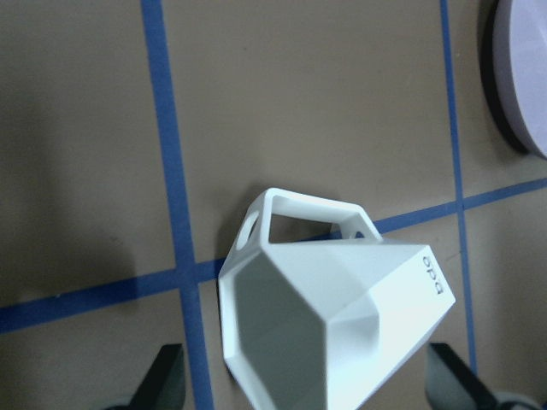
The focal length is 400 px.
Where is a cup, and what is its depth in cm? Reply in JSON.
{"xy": [342, 316], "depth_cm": 15.6}
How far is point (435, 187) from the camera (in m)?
0.310
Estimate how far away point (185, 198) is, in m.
0.197
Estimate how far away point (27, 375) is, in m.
0.161
